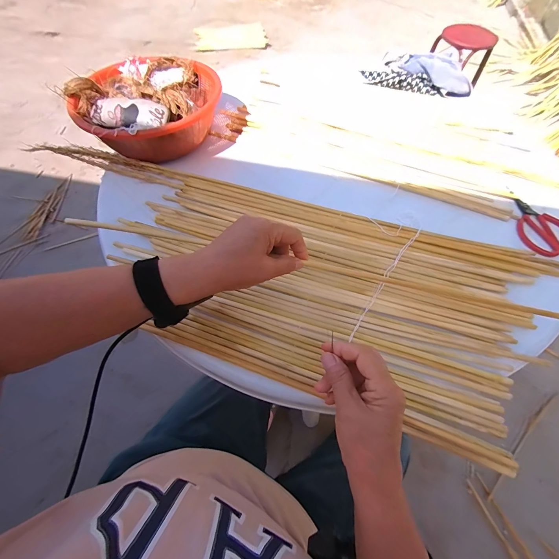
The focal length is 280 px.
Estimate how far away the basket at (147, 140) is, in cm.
54.8
